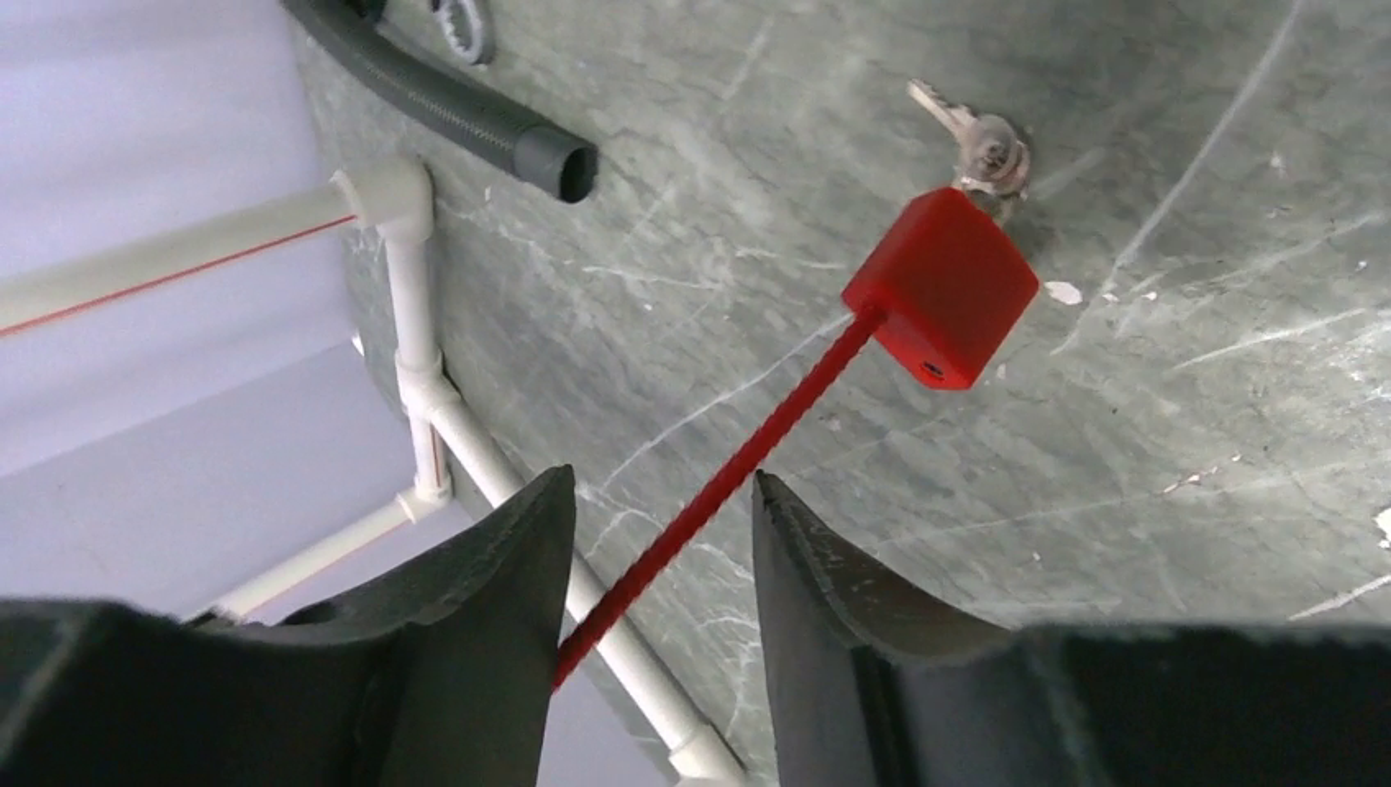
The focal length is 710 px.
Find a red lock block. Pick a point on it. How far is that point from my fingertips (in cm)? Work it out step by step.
Where the fingertips would meet: pixel (664, 481), depth ≈ 14.9 cm
Red lock block: pixel (948, 279), depth ≈ 13.5 cm
Ahead = object depth - fingertip depth = 13.5 - 14.9 = -1.4 cm
Right of the fingertips ≈ 5.5 cm
Down from the fingertips ≈ -4.0 cm
Total distance = √(ahead² + right² + down²) = √((-1.4)² + 5.5² + (-4.0)²) = 6.9 cm
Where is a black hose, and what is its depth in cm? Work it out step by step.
Pixel: (456, 107)
Edges: (420, 121), (447, 74)
Size in pixels = √((447 - 420)² + (121 - 74)²) = 54 px
Real size ≈ 2.4 cm
Distance from the camera = focal length · real size / size in pixels = 710 · 2.4 / 54 = 31.6 cm
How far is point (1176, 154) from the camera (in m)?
0.137
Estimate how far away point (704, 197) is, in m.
0.244
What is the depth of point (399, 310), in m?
0.485
